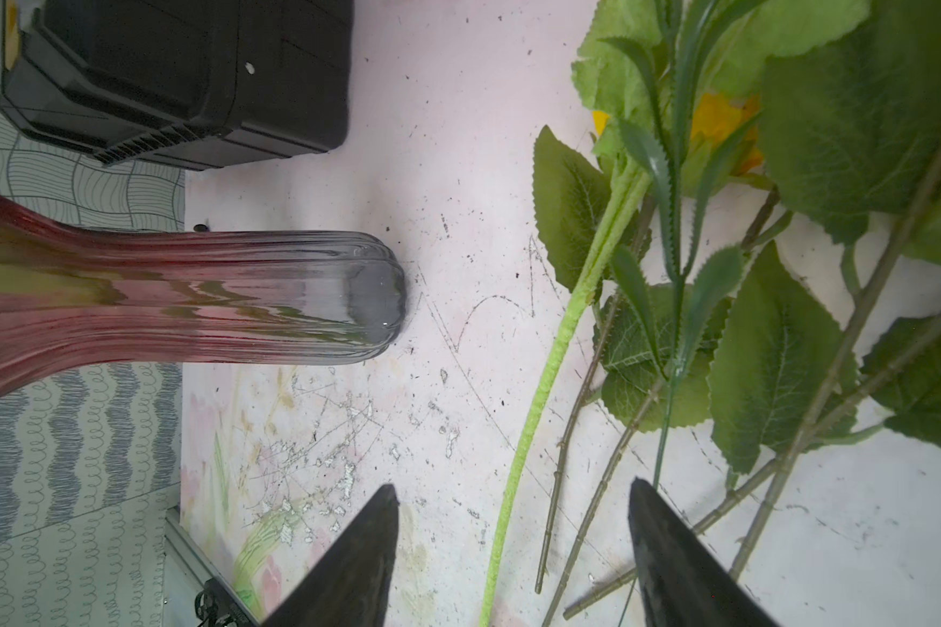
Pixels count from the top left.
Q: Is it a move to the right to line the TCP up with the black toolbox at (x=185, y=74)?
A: No
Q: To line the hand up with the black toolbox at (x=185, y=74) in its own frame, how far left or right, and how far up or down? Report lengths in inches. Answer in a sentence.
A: It's 8.8 inches left and 4.1 inches up.
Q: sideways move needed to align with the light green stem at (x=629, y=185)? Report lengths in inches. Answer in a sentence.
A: I'd say 1.8 inches right.
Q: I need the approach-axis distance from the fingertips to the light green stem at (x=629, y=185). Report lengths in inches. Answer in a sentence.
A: I'd say 3.3 inches.
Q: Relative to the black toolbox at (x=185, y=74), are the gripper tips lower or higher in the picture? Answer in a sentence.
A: The gripper tips are lower in the picture.
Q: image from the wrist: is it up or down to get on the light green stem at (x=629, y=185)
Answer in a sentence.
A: It's up.
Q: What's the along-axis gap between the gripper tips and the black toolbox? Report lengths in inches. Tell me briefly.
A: Roughly 8.6 inches.
